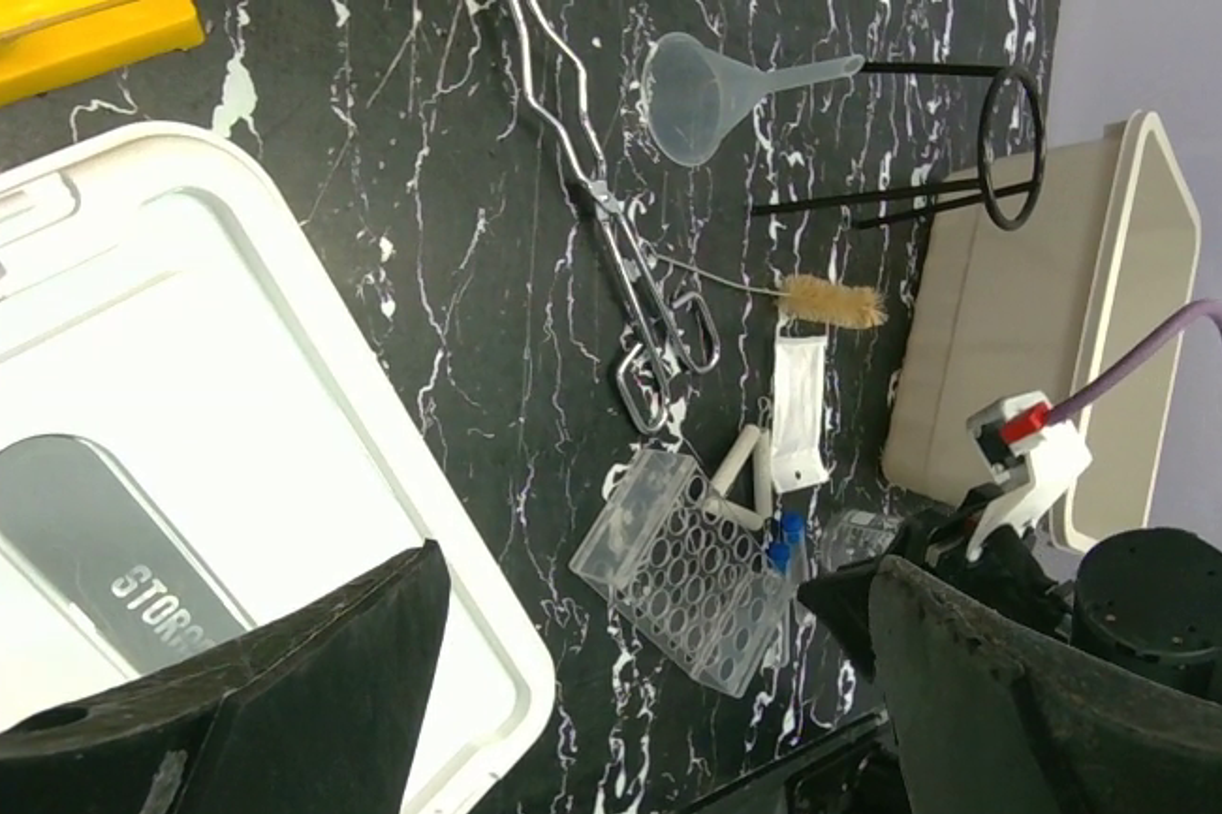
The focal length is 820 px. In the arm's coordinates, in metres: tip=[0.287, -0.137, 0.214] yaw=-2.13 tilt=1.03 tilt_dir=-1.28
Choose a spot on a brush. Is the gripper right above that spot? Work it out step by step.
Brush: pixel (801, 297)
Going straight down, the gripper lands at: (252, 446)
Error right in the picture ~ 0.316 m
Error up in the picture ~ 0.054 m
Picture right, in the arm's axes = (cos(yaw), sin(yaw)) = (cos(-2.13), sin(-2.13)) = (-0.531, -0.848)
Picture up, in the arm's axes = (-sin(yaw), cos(yaw)) = (0.848, -0.531)
Move = error right * picture right + error up * picture up = 0.316 * (-0.531, -0.848) + 0.054 * (0.848, -0.531) = (-0.122, -0.297) m
New position = tip + move = (0.287, -0.137) + (-0.122, -0.297) = (0.165, -0.434) m
Distance to move = sqrt((-0.122)**2 + (-0.297)**2) = 0.321 m
Lined up (within 0.02 m)? 0.321 >= 0.02, so no
